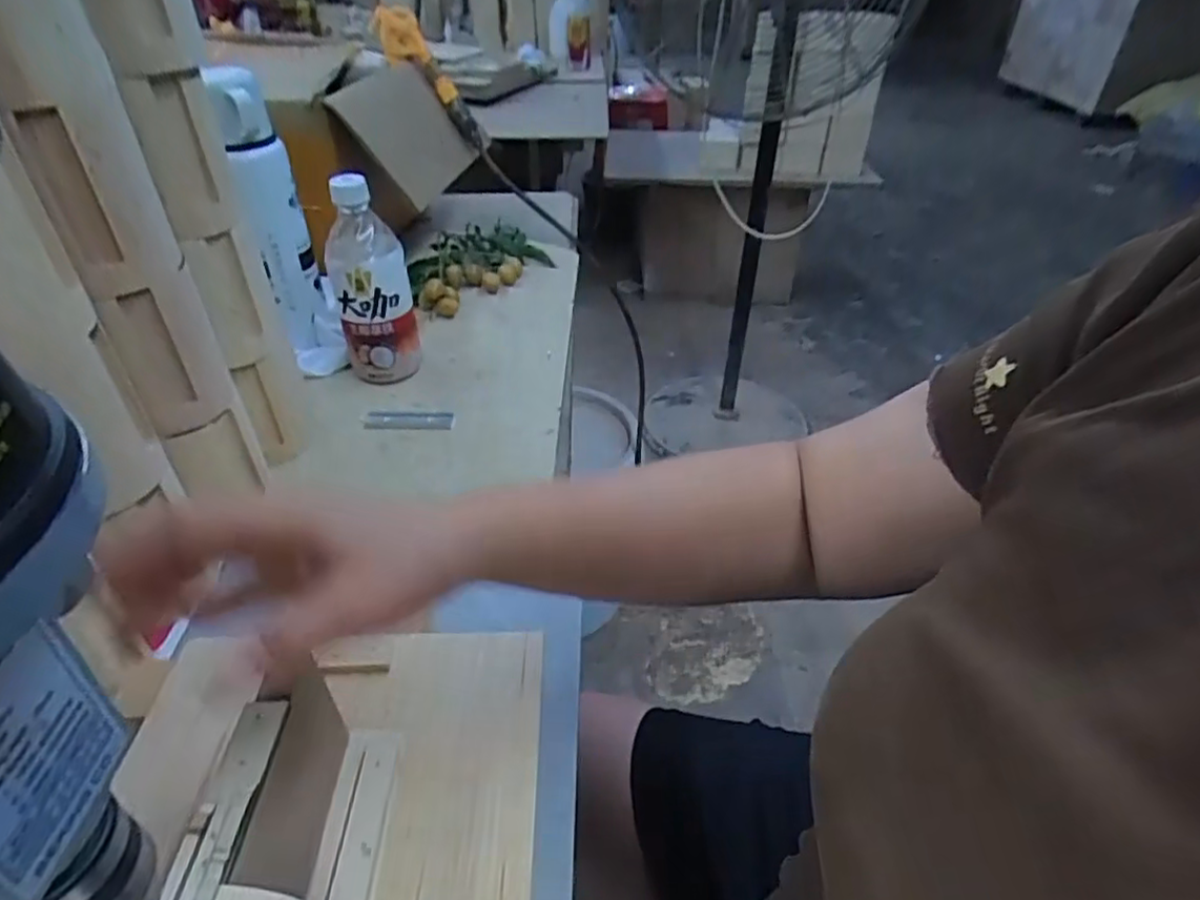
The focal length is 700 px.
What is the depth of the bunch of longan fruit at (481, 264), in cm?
84.0
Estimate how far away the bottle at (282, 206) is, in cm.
62.9
